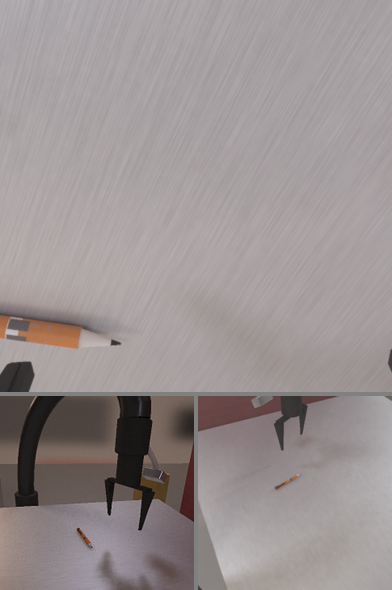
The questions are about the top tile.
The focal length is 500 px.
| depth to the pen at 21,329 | 21 centimeters. |
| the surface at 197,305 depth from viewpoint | 21 centimeters. |
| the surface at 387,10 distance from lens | 15 centimeters. |
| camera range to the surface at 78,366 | 23 centimeters. |
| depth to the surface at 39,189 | 18 centimeters. |
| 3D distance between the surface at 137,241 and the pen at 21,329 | 6 centimeters. |
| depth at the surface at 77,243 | 19 centimeters. |
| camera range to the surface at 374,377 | 23 centimeters. |
